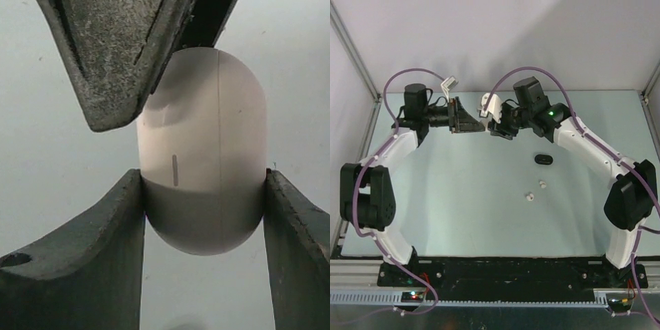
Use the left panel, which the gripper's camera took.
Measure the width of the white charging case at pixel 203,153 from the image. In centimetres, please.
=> 3.9 cm.
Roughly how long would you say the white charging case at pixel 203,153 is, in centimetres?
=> 6.5 cm.
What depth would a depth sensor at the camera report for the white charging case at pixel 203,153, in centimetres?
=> 12.4 cm.
